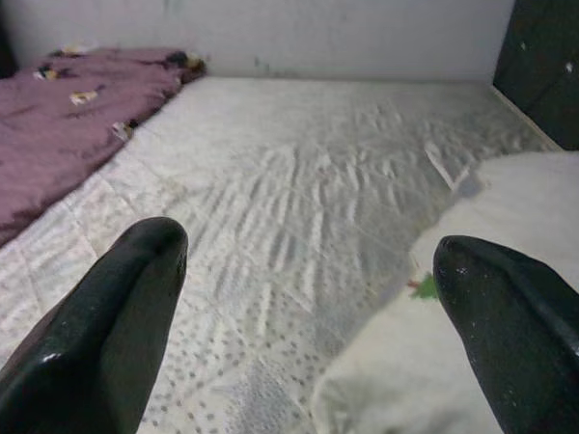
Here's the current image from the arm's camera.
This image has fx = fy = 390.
Camera-to-point (353, 414) range? Answer in a sentence.
The image puts point (353, 414) at a depth of 377 millimeters.
Seen from the camera, which is farther off, point (413, 242) or point (478, 337)? Answer in a sentence.
Between point (478, 337) and point (413, 242), the one that lies farther from the camera is point (413, 242).
Depth reading at point (98, 196)? Answer in a sentence.
The distance between the camera and point (98, 196) comes out to 785 millimeters.
Find the distance between point (12, 294) and the camera. Answer in a sentence.
The z-distance from the camera to point (12, 294) is 566 millimeters.
Which is at less depth: point (202, 299) or point (151, 350)? Answer in a sentence.
Point (202, 299) and point (151, 350) differ in depth, and the closer of them is point (151, 350).
Tell me the distance between point (202, 299) and point (478, 337). Answer in a sentence.
Measured point to point, point (202, 299) and point (478, 337) are 508 millimeters apart.
I need the actual distance from point (98, 196) to point (12, 294), not the on-screen one. Answer in a sentence.
Point (12, 294) lies at a distance from point (98, 196) of about 268 millimeters.
